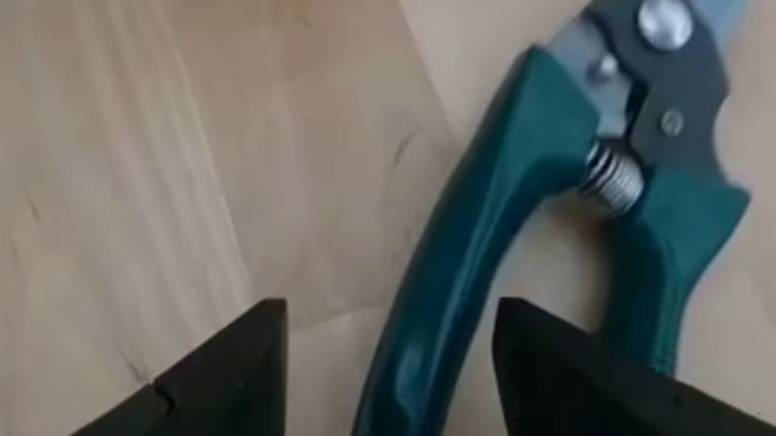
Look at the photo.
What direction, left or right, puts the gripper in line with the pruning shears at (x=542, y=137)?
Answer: right
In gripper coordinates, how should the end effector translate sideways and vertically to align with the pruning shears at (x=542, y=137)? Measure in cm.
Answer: right 2.8, up 2.6
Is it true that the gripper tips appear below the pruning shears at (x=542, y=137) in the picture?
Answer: yes
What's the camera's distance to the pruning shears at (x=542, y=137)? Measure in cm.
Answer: 12.0
